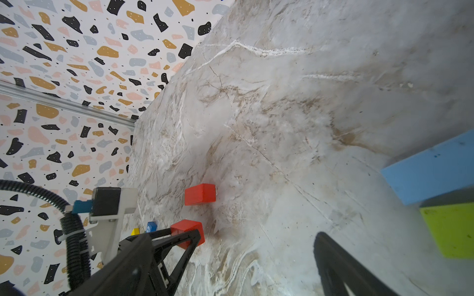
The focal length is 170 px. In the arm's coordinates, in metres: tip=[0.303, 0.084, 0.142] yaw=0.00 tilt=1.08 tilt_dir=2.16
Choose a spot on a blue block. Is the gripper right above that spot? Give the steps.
Blue block: pixel (413, 185)
Where the gripper would land: (316, 227)
Offset right in the image ≈ 0.082 m
Offset up in the image ≈ 0.032 m
Image right, in the arm's axes = (cos(yaw), sin(yaw)) = (cos(0.00), sin(0.00)) = (1.000, 0.000)
Image up, in the arm's axes = (-sin(yaw), cos(yaw)) = (0.000, 1.000)
Move = offset right · image right + offset up · image up = 0.082 · (1.000, 0.000) + 0.032 · (0.000, 1.000) = (0.082, 0.032) m
Goal = tip + move = (0.303, 0.084) + (0.082, 0.032) = (0.385, 0.116) m
Length of the move = √(0.082² + 0.032²) = 0.088 m
Lined up (within 0.02 m)? 0.088 ≥ 0.02, so no
